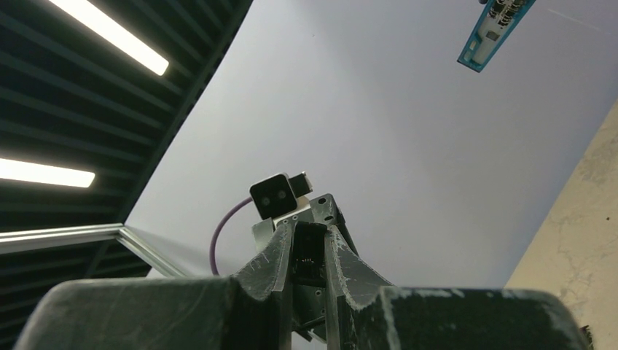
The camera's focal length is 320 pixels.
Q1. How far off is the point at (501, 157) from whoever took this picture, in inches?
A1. 28.5 in

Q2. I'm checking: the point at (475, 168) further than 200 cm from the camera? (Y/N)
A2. N

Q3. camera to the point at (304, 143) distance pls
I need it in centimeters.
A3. 82.3 cm

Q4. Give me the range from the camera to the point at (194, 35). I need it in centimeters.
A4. 264.6 cm

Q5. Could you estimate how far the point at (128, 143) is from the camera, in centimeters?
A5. 263.5 cm

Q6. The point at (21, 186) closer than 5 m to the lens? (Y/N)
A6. Y

